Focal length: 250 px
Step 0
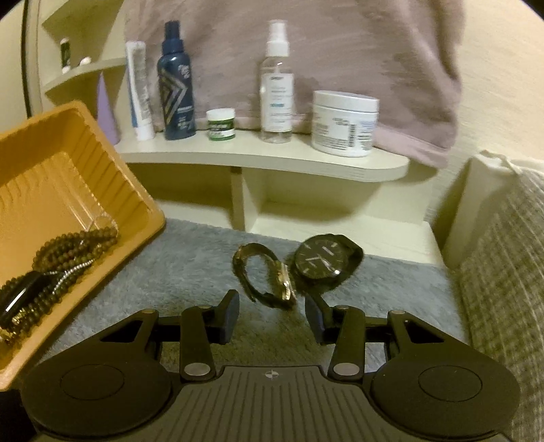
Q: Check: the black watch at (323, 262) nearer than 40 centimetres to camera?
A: yes
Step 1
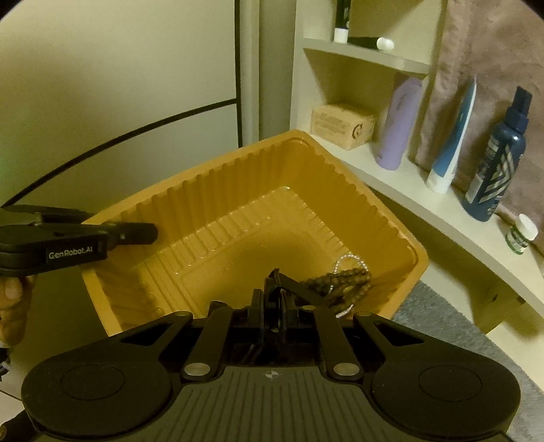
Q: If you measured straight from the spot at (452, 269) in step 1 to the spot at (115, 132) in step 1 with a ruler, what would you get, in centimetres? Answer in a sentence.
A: That's roughly 52.5 centimetres.
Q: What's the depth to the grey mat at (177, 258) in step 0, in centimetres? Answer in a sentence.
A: Its depth is about 25.2 centimetres.
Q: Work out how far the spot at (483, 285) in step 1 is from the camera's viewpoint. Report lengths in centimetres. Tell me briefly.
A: Close to 25.3 centimetres.
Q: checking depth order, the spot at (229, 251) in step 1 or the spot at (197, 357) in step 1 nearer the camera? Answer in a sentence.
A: The spot at (197, 357) in step 1 is closest.
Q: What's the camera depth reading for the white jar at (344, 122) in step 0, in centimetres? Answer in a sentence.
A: It's 20.2 centimetres away.
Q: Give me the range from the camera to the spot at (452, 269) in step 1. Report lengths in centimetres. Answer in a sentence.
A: That's 28.4 centimetres.
